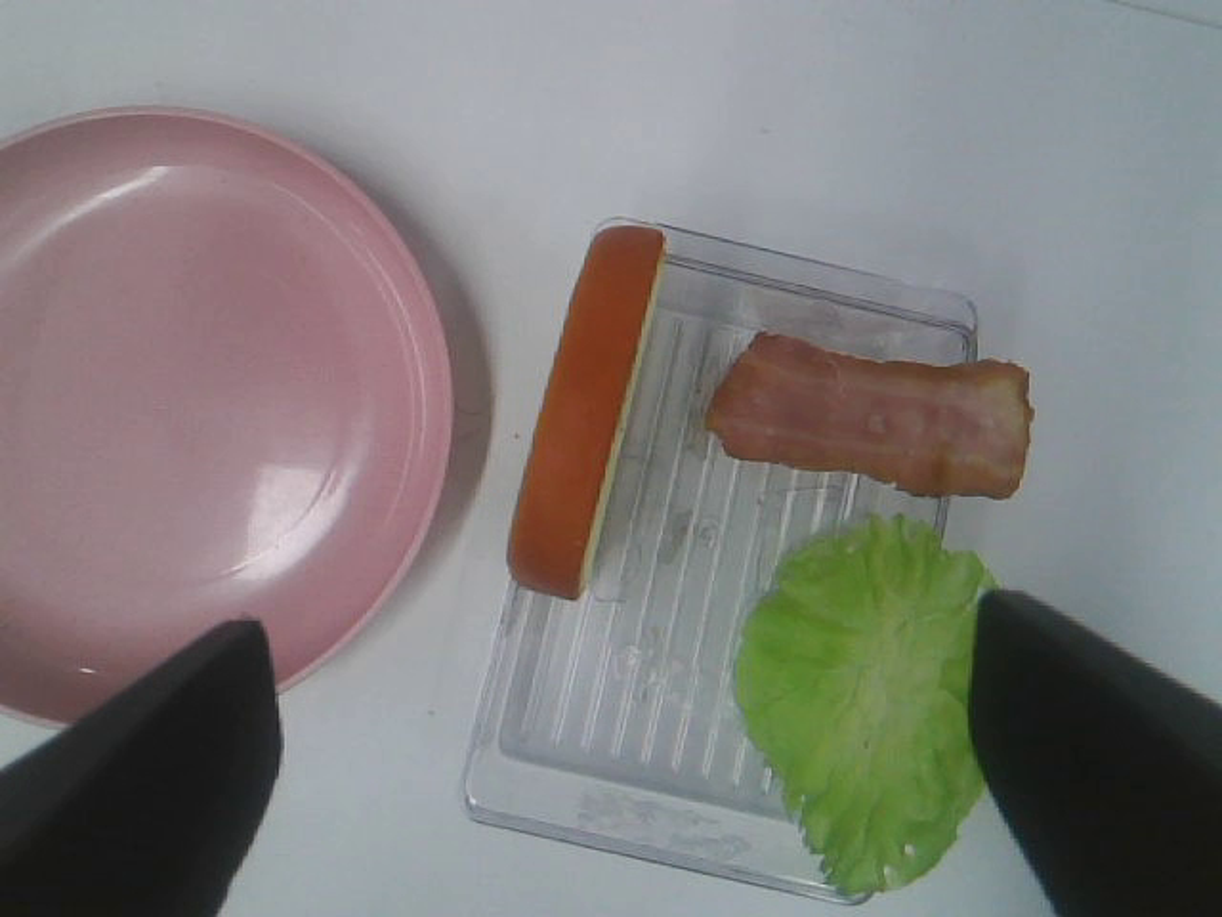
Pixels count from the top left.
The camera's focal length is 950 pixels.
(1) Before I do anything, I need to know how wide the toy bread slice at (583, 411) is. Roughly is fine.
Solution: 2 cm
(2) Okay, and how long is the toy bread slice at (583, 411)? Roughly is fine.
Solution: 9 cm
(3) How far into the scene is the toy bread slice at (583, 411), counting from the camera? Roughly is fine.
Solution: 22 cm
